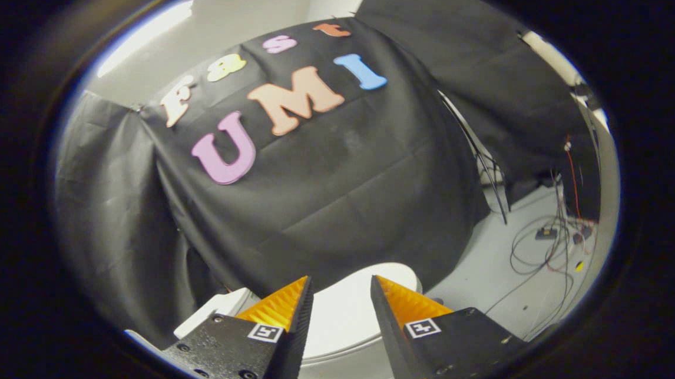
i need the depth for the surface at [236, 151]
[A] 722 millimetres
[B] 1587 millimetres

[A]

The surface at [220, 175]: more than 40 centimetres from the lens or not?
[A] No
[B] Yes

[B]

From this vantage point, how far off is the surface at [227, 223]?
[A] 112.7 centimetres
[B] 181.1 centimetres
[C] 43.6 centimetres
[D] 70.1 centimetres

[D]

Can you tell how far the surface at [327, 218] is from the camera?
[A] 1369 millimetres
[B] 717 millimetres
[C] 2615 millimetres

[B]

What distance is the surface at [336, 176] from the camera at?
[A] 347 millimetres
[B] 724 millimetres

[B]

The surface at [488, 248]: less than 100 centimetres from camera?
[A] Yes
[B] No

[A]

